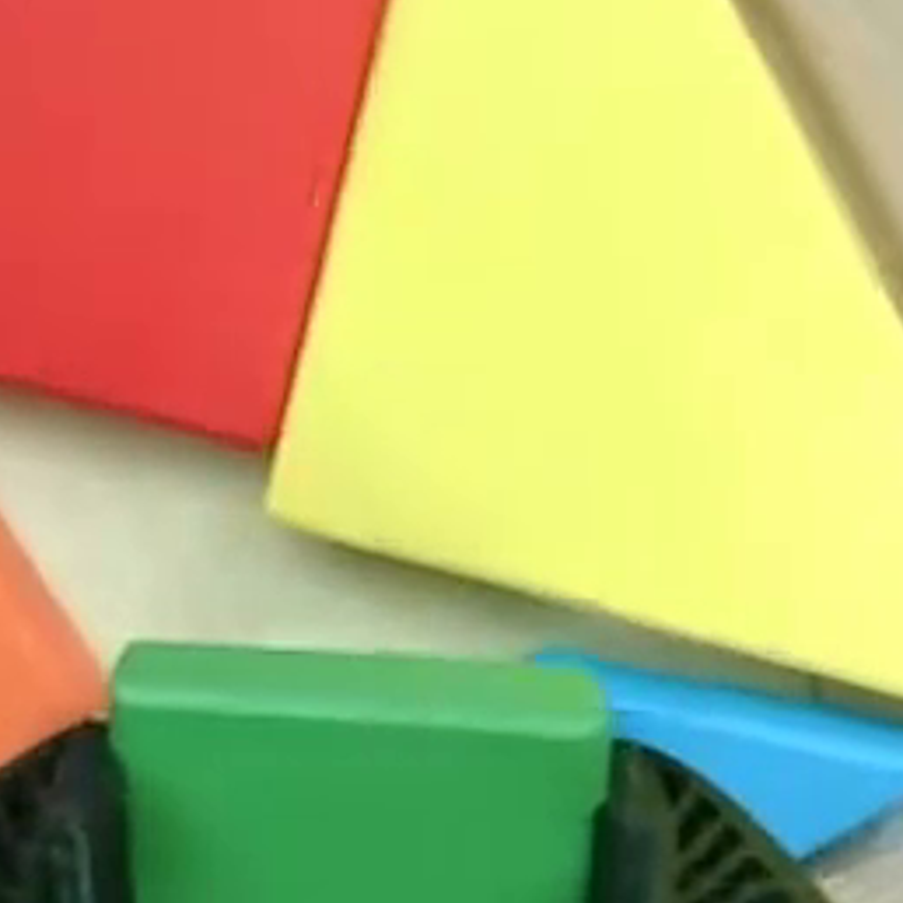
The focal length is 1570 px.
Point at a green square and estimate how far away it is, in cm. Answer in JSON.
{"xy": [358, 827], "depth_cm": 11.7}
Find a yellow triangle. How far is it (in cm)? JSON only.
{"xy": [617, 372], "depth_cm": 12.0}
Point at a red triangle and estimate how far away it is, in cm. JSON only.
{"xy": [26, 138], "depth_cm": 12.0}
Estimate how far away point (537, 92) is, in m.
0.115
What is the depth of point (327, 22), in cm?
11.5
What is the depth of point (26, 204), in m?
0.121
